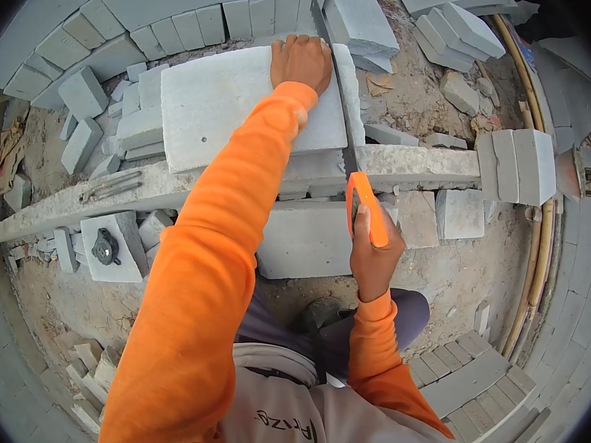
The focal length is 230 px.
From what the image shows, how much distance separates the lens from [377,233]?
0.296 m

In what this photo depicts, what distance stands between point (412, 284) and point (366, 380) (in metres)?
0.568

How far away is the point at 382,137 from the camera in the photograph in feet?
2.075

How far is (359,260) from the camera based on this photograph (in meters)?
0.303

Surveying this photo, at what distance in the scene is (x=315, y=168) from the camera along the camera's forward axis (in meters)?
0.461

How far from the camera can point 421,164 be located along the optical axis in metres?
0.492

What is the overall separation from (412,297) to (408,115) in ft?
2.169

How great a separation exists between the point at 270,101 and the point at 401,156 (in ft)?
1.197

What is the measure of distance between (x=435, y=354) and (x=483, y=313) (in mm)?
355

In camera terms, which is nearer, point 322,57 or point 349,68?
point 322,57

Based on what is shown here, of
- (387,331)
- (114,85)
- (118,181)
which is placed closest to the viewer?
(387,331)

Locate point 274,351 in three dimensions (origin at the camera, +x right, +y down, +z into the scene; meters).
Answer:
(-0.044, 0.289, 0.447)

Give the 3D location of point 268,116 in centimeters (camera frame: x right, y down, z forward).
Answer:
(-3.1, -12.2, 24.3)

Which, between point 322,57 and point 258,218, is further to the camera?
point 322,57

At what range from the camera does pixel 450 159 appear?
19.63 inches

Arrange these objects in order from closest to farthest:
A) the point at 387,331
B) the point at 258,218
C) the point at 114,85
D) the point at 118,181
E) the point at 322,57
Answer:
the point at 258,218 → the point at 322,57 → the point at 387,331 → the point at 118,181 → the point at 114,85

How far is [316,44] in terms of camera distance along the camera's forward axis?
0.259m

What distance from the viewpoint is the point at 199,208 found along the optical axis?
181 mm

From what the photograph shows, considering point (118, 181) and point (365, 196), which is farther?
point (118, 181)

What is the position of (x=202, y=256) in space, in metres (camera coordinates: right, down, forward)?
(-0.068, 0.026, 0.156)

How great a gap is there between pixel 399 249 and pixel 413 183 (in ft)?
1.682

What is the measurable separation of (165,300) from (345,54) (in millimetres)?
430

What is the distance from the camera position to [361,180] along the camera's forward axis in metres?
0.324
